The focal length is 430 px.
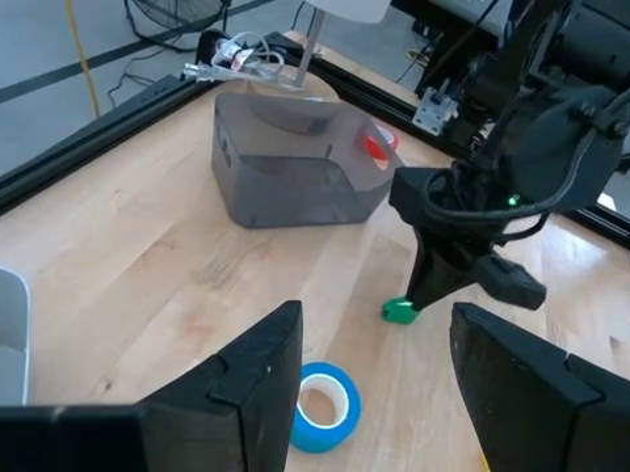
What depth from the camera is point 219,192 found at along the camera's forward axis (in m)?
0.475

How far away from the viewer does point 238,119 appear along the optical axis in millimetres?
475

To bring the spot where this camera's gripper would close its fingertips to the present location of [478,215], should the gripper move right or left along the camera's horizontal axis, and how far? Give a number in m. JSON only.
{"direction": "right", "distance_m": 0.099}

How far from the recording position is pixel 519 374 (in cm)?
7.2

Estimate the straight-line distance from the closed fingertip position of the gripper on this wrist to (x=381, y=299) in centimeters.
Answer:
34.3

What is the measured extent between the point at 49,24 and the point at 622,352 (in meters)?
2.803

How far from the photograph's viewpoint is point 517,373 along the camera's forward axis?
0.237 feet

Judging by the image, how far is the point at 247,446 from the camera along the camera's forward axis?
0.205 feet

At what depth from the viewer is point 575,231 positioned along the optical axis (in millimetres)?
695

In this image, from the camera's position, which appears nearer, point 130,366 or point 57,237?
point 130,366

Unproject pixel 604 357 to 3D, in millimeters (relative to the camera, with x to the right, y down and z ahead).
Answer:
(351, 147, 495)

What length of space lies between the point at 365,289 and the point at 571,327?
0.925ft

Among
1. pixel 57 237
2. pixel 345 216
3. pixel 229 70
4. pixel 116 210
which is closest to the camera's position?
pixel 57 237

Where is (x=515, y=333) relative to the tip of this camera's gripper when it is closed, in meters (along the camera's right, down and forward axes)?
(0.025, -0.001, -0.026)

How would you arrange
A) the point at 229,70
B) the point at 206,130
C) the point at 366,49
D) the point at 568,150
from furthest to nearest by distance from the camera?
1. the point at 366,49
2. the point at 229,70
3. the point at 206,130
4. the point at 568,150

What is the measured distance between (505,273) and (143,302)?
286 mm

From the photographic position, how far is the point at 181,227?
424 mm

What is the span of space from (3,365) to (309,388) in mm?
214

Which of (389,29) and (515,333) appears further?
(389,29)

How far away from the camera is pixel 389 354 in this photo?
1.308 feet

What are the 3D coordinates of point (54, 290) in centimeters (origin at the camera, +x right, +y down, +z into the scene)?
(-20.3, 4.3, 33.9)

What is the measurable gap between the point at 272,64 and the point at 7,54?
198.5 cm

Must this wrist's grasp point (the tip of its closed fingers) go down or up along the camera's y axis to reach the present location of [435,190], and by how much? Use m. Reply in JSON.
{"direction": "up", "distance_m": 0.055}

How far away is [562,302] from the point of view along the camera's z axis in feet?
1.787

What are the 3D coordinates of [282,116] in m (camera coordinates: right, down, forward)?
(-0.039, -0.147, 0.524)

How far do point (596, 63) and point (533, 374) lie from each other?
1.026 ft

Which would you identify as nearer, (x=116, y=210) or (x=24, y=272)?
(x=24, y=272)
